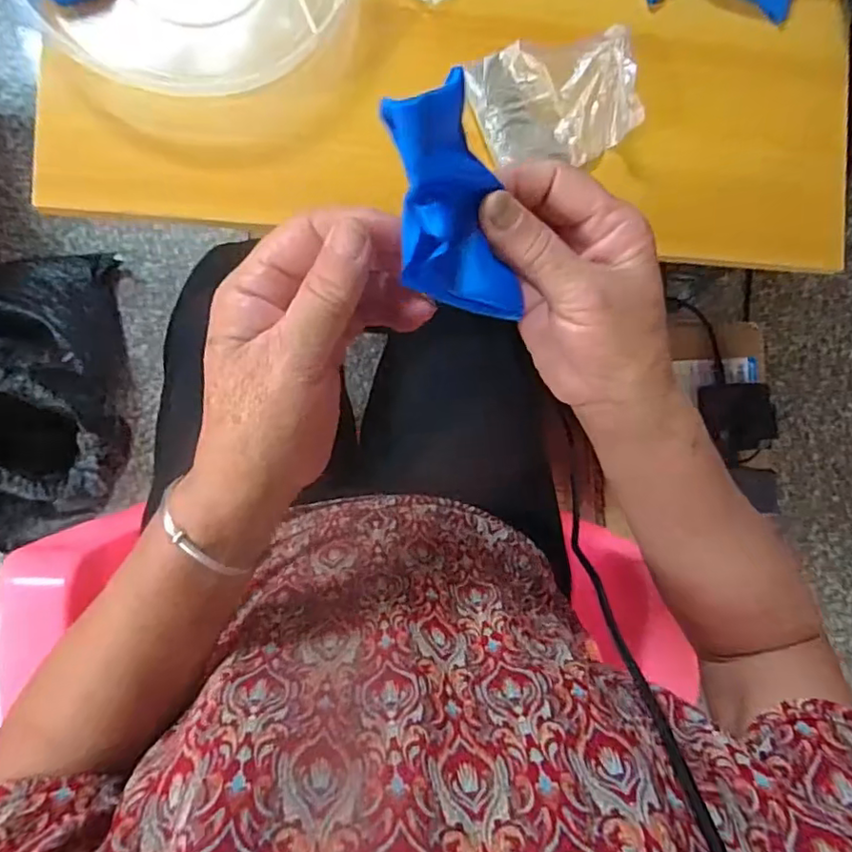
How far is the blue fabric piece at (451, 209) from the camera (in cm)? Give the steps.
Endpoints: (455, 66), (504, 320)
True size: about 9.9 cm
Apparent size = sqrt((504 - 455)^2 + (320 - 66)^2) = 259 px
Focal length: about 590 px
Distance from the camera = focal length * true size / apparent size = 590 * 9.9 / 259 = 22.6 cm
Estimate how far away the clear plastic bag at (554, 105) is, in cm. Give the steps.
Endpoints: (466, 100), (641, 100)
True size: about 12.5 cm
Apparent size = 641 - 466 = 175 px
Distance from the camera = focal length * true size / apparent size = 590 * 12.5 / 175 = 42.1 cm
